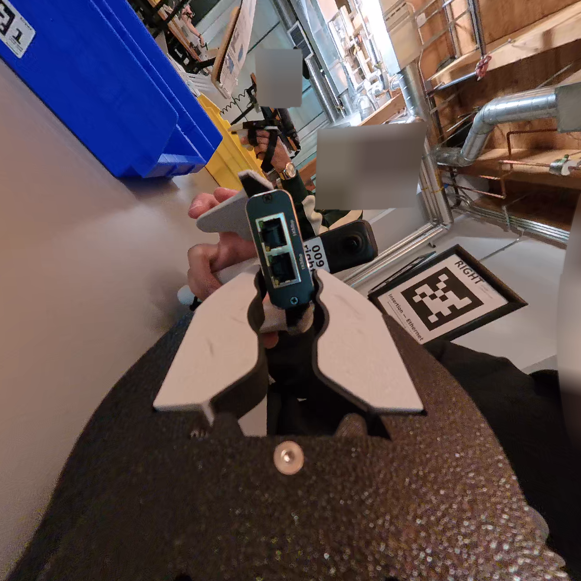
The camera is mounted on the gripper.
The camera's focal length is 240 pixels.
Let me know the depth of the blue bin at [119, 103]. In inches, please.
9.3 inches
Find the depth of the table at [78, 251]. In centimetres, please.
18.5 centimetres
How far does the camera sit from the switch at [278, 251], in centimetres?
11.0 centimetres
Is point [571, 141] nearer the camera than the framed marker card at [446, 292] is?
no
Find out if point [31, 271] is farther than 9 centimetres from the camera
yes
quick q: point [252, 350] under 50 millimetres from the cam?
no
